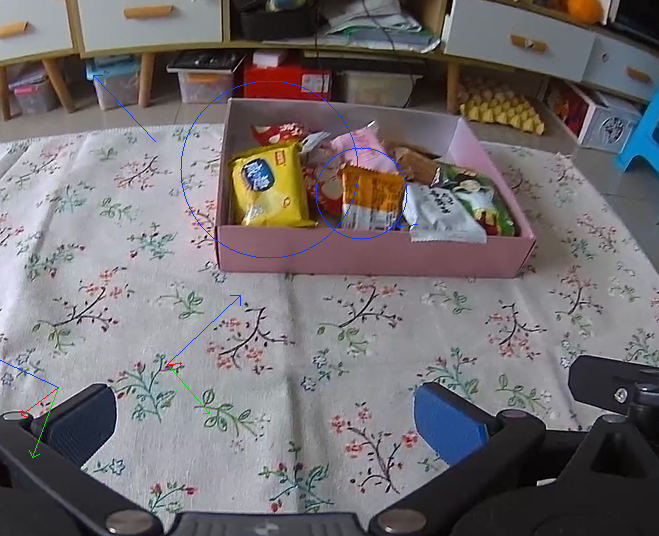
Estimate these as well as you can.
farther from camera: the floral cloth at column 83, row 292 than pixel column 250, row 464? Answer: yes
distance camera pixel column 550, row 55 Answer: 1.081 metres
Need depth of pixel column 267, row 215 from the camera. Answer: 0.313 metres
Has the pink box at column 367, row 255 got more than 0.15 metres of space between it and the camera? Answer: yes
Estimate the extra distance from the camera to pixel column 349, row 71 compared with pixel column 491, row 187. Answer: 0.734 metres
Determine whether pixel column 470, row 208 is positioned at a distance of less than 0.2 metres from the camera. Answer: no
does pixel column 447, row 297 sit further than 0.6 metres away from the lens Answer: no
